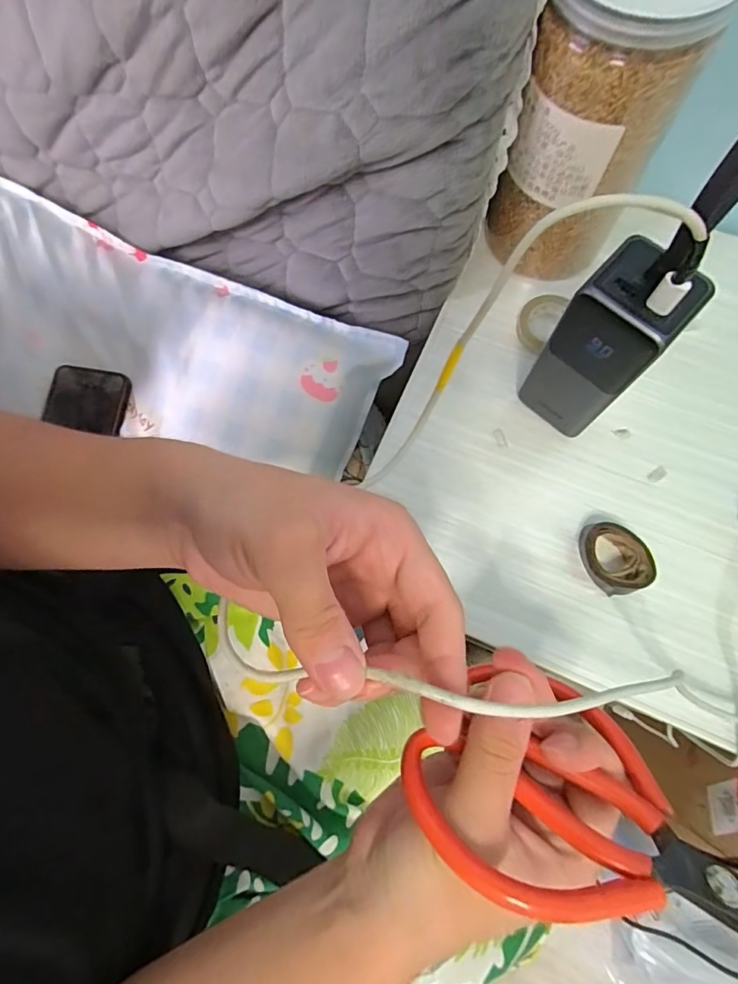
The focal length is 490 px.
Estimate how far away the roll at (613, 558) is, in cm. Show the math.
Edge pixels: (580, 559), (654, 559)
Physical size: about 5.0 cm
Size in the image = 654 - 580 = 74 px
Distance = focal length * physical size / size in the image = 490 * 5.0 / 74 = 33.1 cm
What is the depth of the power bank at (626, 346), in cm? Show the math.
Edge pixels: (668, 250), (528, 409)
Physical size: about 13.3 cm
Size in the image = sqrt((668 - 528)^2 + (409 - 250)^2) = 212 px
Distance = focal length * physical size / size in the image = 490 * 13.3 / 212 = 30.7 cm
